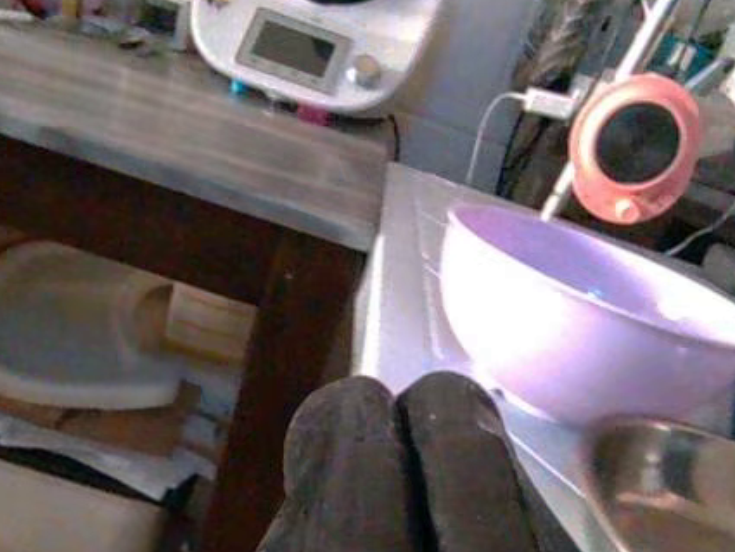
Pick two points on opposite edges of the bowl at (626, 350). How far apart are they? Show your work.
Real size ≈ 12.7 cm
Edges: (440, 272), (733, 395)
Size in pixels = sqrt((733 - 440)^2 + (395 - 272)^2) = 318 px
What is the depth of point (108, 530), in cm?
89.4
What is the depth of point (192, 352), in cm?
105.5
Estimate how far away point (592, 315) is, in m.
0.246
